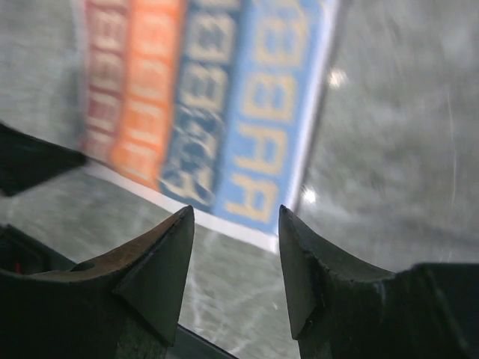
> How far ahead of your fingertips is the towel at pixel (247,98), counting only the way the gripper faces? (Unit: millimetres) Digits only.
113
